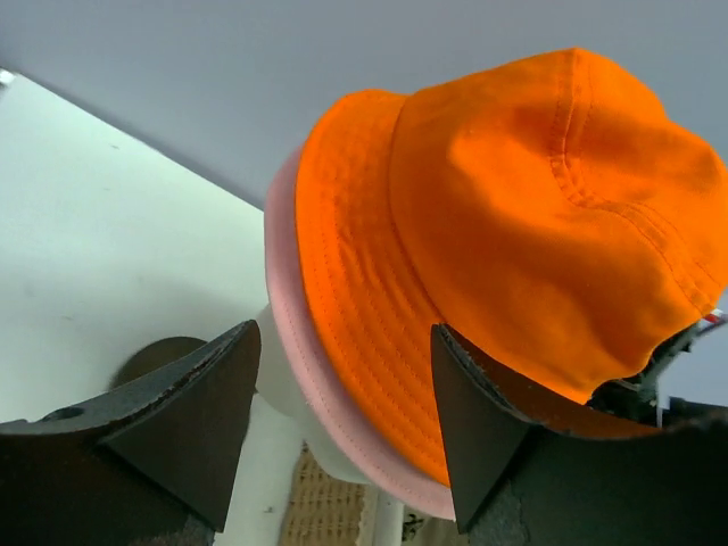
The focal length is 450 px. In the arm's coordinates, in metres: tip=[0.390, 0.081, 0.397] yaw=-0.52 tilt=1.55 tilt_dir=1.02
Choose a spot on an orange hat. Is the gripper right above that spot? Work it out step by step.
Orange hat: pixel (524, 204)
Going straight down, the gripper lands at: (19, 492)
Offset right in the picture ≈ 0.038 m
Offset up in the picture ≈ 0.049 m
Picture right, in the arm's axes = (cos(yaw), sin(yaw)) = (cos(-0.52), sin(-0.52)) = (0.868, -0.497)
Picture up, in the arm's axes = (-sin(yaw), cos(yaw)) = (0.497, 0.868)
Move = offset right * picture right + offset up * picture up = 0.038 * (0.868, -0.497) + 0.049 * (0.497, 0.868) = (0.057, 0.024) m
Goal = tip + move = (0.390, 0.081) + (0.057, 0.024) = (0.447, 0.105) m
Distance to move = sqrt(0.057^2 + 0.024^2) = 0.062 m
Lined up (within 0.02 m)? 0.062 >= 0.02, so no
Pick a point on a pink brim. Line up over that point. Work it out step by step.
Pink brim: pixel (357, 438)
Going straight down, the gripper lands at: (19, 492)
Offset right in the picture ≈ 0.056 m
Offset up in the picture ≈ -0.013 m (measured in the arm's xy plane; from this camera angle, the point appears above the landing spot)
Picture right, in the arm's axes = (cos(yaw), sin(yaw)) = (cos(-0.52), sin(-0.52)) = (0.868, -0.497)
Picture up, in the arm's axes = (-sin(yaw), cos(yaw)) = (0.497, 0.868)
Move = offset right * picture right + offset up * picture up = 0.056 * (0.868, -0.497) + (-0.013) * (0.497, 0.868) = (0.042, -0.039) m
Goal = tip + move = (0.390, 0.081) + (0.042, -0.039) = (0.432, 0.042) m
Distance to move = sqrt(0.042^2 + (-0.039)^2) = 0.057 m
Lined up to begin with (within 0.02 m)? 0.057 >= 0.02, so no
